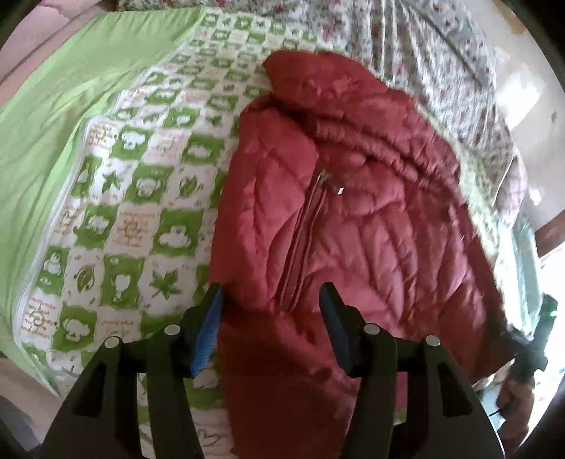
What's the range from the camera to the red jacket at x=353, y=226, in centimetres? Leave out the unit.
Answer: 20.3
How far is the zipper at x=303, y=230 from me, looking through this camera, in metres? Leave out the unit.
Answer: 0.181
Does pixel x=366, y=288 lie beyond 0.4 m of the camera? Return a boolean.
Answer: false
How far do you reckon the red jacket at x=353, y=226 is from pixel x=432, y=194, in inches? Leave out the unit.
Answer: 8.8
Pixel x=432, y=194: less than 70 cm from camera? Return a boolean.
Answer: true
